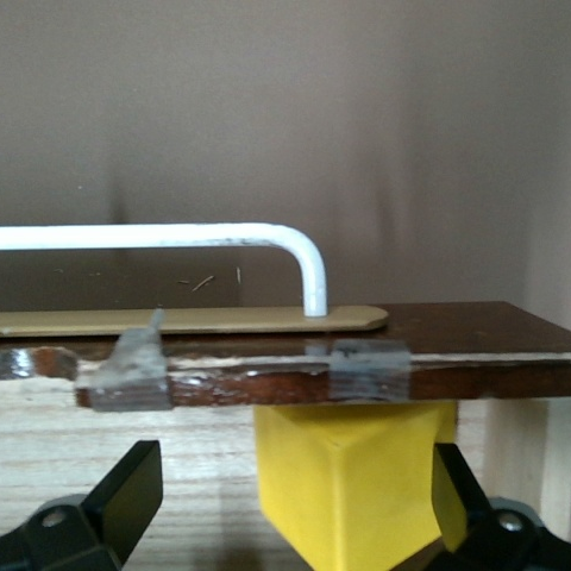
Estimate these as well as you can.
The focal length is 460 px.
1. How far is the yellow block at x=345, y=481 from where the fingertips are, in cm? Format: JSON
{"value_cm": 2.6}
